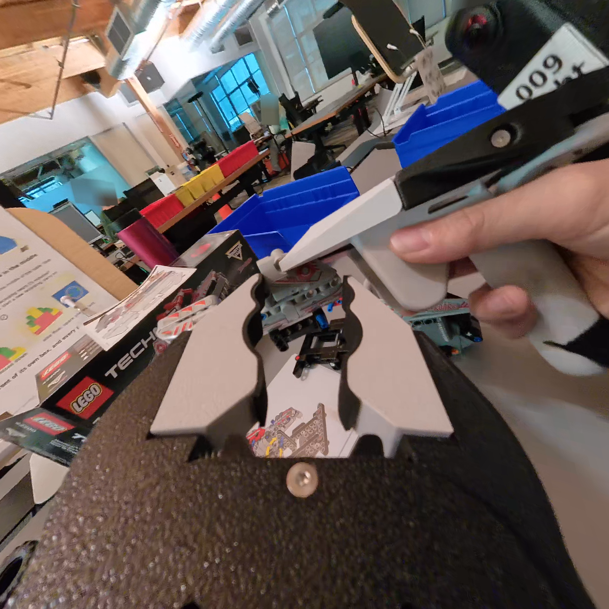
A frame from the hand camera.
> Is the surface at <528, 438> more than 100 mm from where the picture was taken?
Yep.
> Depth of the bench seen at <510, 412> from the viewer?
Measured from the camera, the bench seen at <510, 412> is 187 mm away.
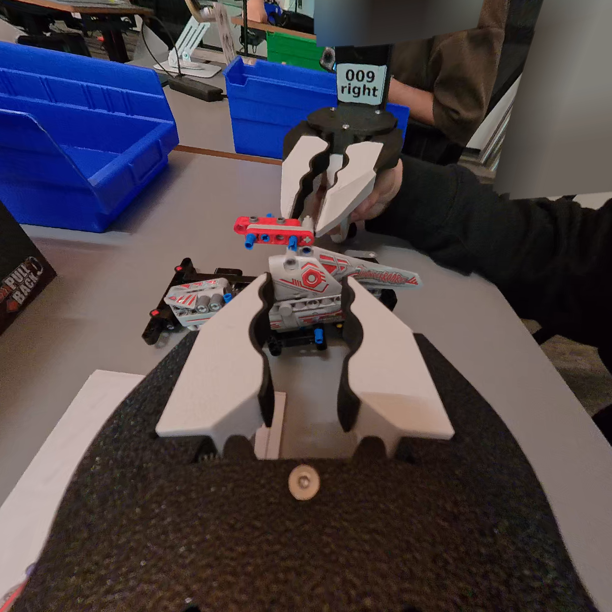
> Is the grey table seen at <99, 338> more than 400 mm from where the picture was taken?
Nope.
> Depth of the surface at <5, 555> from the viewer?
Measured from the camera, the surface at <5, 555> is 113 mm away.
